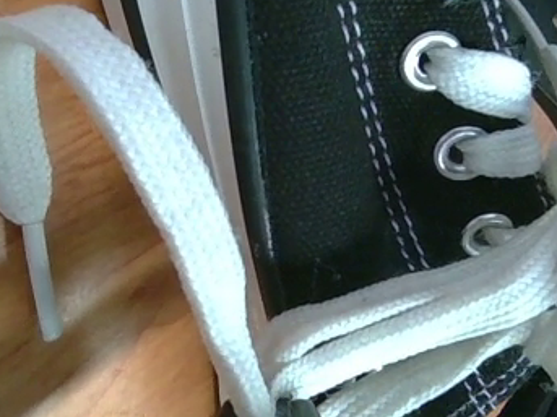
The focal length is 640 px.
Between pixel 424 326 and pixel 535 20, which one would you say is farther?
pixel 535 20

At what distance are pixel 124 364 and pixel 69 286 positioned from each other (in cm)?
2.0

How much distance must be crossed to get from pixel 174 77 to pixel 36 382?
0.171 ft

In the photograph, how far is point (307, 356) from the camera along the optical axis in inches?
3.72

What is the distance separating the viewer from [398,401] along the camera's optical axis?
0.107 meters

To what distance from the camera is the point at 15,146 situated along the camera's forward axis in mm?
85

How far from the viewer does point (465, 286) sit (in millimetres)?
98

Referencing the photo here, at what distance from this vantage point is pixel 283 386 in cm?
9.2

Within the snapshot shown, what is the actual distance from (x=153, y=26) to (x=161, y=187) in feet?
0.095

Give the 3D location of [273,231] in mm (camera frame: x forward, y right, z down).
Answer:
(96, -1, 3)

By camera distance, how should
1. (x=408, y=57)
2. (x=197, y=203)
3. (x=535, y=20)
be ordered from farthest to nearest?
(x=535, y=20) → (x=408, y=57) → (x=197, y=203)

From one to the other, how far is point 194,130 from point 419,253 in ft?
0.156

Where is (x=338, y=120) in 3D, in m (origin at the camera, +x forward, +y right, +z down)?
(0.095, 0.009, -0.013)

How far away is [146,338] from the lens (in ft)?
0.376

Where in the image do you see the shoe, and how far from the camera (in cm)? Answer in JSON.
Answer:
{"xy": [320, 93], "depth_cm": 9.2}

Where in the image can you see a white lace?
(159,164)

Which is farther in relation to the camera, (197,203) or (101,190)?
(101,190)

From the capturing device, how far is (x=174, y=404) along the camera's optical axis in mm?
123

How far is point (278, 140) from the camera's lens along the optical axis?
91 millimetres
